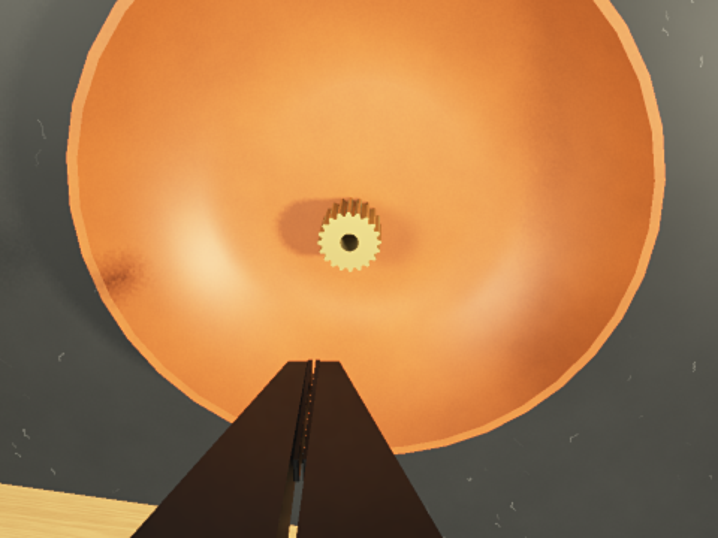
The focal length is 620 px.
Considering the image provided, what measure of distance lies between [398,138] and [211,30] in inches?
2.66

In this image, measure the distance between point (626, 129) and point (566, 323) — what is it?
6.7 centimetres

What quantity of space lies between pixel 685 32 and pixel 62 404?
273mm

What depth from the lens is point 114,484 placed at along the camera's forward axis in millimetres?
279

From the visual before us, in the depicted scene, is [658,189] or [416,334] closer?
[658,189]

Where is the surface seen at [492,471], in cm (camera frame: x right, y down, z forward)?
(5.9, 8.9, 26.9)

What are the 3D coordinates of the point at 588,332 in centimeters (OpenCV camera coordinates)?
(7.6, 2.1, 20.1)

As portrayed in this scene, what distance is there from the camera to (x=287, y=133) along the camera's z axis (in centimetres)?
21.2

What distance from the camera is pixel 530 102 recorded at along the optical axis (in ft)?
0.647

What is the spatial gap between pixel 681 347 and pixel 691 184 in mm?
67

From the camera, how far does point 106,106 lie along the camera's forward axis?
183mm

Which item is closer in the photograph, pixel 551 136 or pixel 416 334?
pixel 551 136

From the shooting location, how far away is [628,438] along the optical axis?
0.853ft

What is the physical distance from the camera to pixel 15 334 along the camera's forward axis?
0.251 meters

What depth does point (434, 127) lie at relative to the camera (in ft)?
0.685

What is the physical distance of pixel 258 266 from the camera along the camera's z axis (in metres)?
0.229

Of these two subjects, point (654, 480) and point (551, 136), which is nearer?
point (551, 136)
